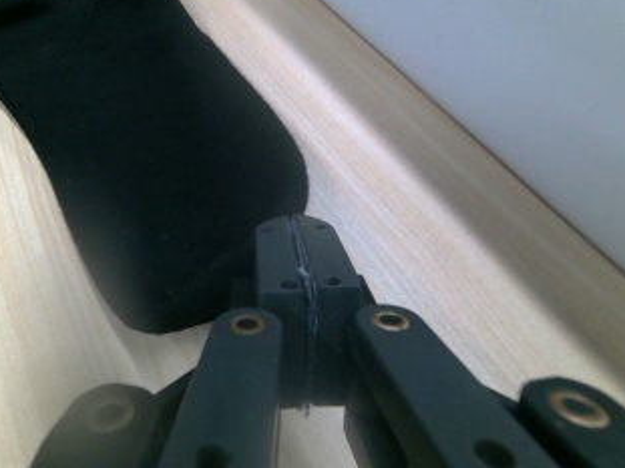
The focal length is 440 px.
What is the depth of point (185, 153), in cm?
16.4
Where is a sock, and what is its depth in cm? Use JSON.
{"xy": [165, 147], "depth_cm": 16.6}
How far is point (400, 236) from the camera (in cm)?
14.8
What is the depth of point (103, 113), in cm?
17.5
